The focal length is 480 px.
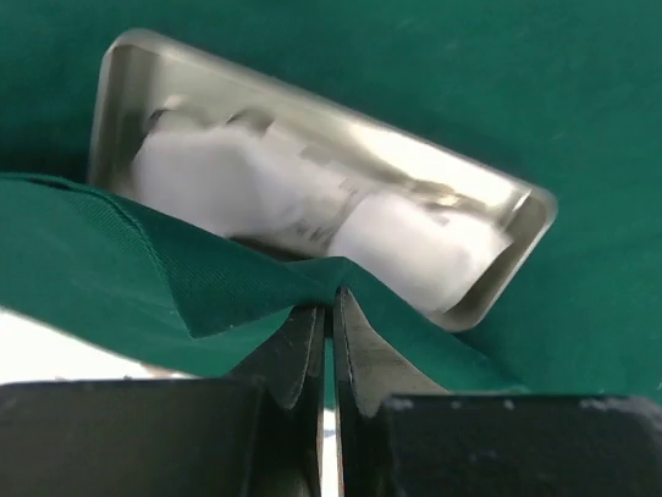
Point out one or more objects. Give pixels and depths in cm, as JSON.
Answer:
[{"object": "metal tray", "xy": [517, 211], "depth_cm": 24.3}]

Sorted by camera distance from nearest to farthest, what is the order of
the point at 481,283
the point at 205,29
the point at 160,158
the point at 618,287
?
the point at 205,29, the point at 160,158, the point at 481,283, the point at 618,287

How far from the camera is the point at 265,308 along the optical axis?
5.42 inches

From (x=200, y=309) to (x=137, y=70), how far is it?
129 mm

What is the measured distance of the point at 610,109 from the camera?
0.724 ft

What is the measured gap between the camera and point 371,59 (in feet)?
0.682

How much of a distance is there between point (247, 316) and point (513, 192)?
16.2 centimetres

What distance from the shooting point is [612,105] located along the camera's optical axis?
22.0 cm

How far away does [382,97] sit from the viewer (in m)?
0.217

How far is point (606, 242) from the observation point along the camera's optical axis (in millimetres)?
259

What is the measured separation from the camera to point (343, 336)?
101mm

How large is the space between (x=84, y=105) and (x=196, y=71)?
55 millimetres

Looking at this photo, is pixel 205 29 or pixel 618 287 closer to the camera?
pixel 205 29

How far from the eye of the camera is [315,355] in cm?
9.2

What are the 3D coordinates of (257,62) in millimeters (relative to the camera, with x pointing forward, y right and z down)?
(208, -32, -81)

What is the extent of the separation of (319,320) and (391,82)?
139mm

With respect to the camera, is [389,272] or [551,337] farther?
[551,337]

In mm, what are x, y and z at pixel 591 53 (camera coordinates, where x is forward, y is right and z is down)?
(208, 115, -86)
